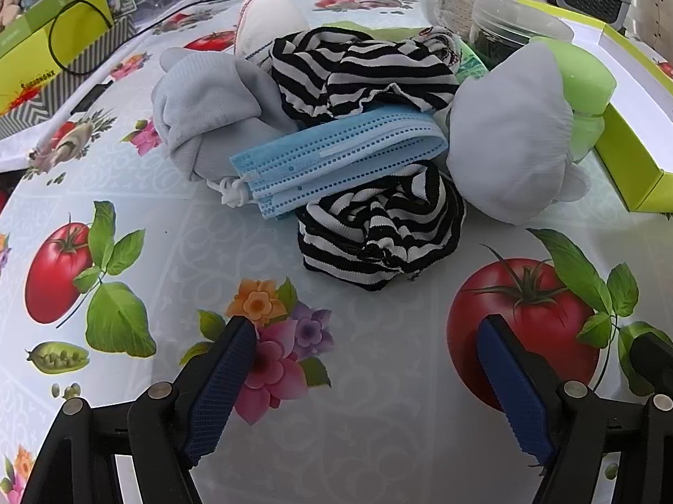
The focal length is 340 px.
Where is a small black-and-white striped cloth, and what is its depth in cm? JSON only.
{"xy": [379, 231], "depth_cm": 11.8}
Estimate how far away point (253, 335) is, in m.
0.113
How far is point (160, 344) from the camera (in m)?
0.116
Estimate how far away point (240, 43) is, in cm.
18.0
